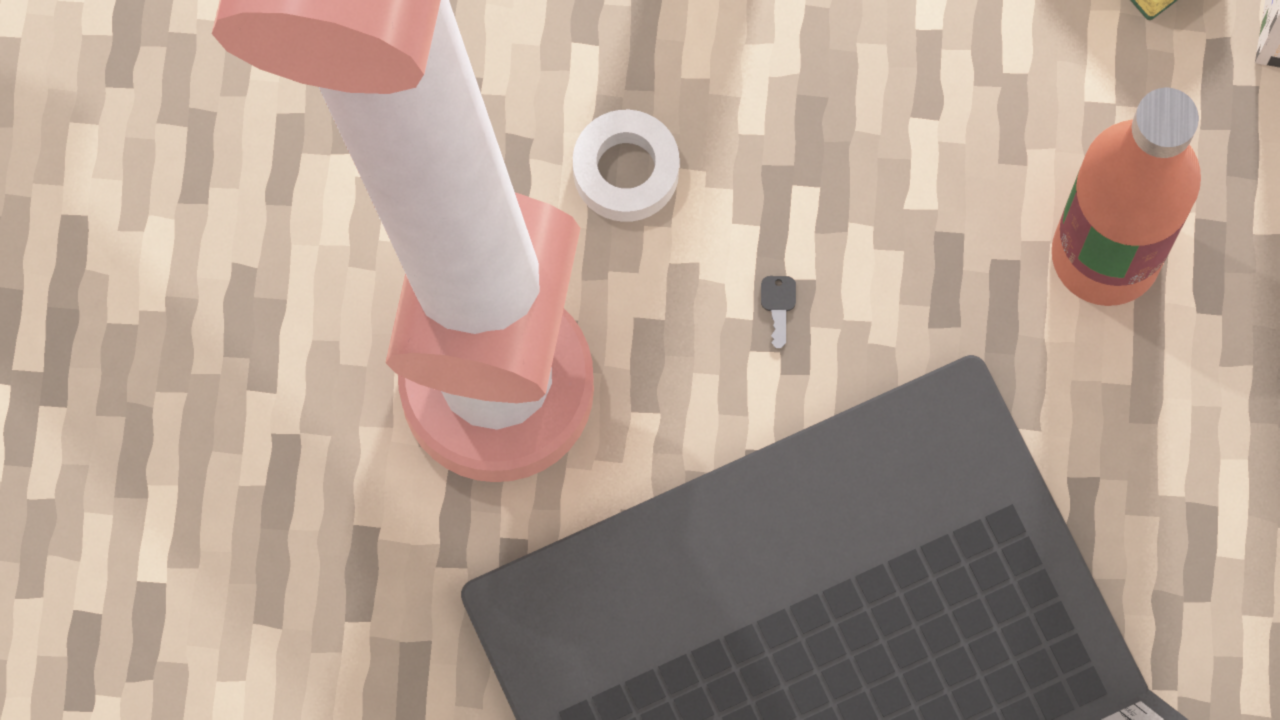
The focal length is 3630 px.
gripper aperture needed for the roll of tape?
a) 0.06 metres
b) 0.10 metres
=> a
